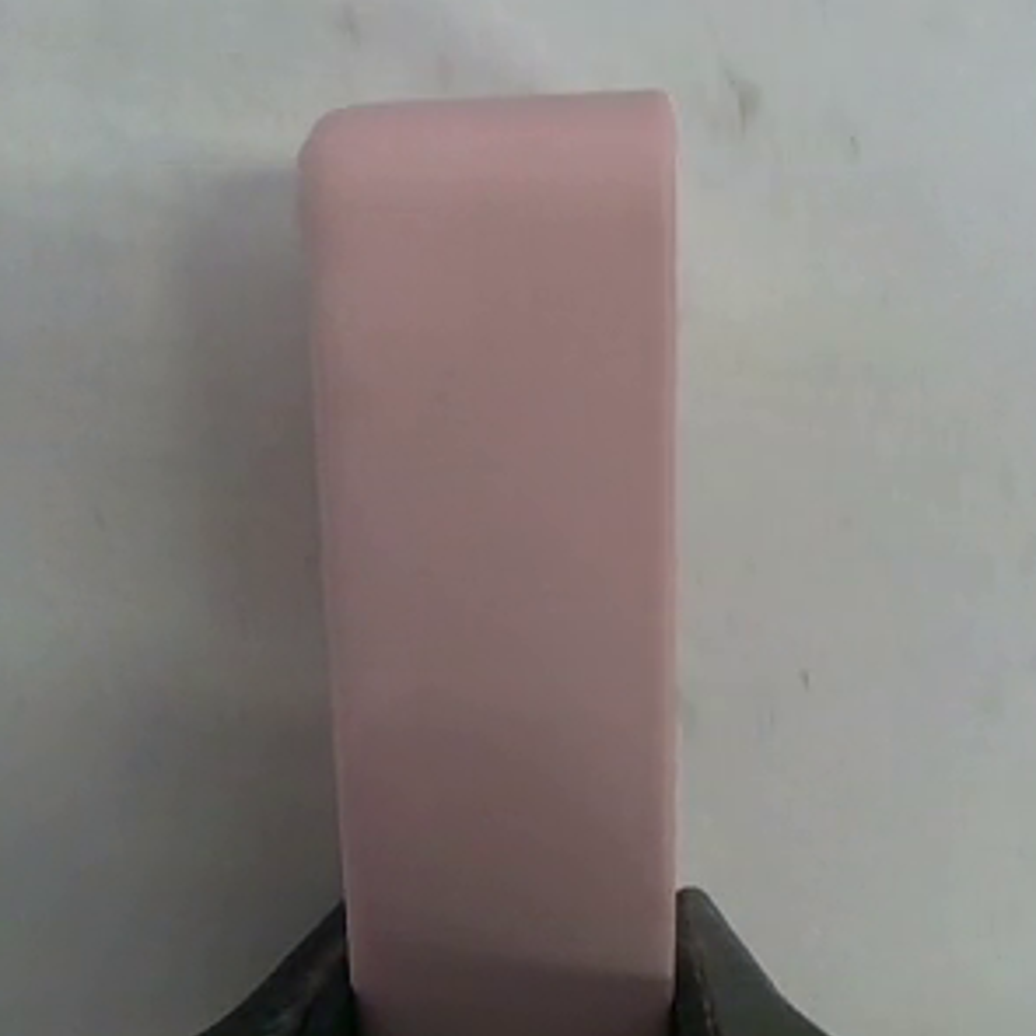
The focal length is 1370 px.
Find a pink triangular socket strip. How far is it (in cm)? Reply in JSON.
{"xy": [495, 239], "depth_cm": 9.3}
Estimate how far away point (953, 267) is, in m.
0.164
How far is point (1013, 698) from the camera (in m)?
0.182
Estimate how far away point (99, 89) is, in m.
0.123
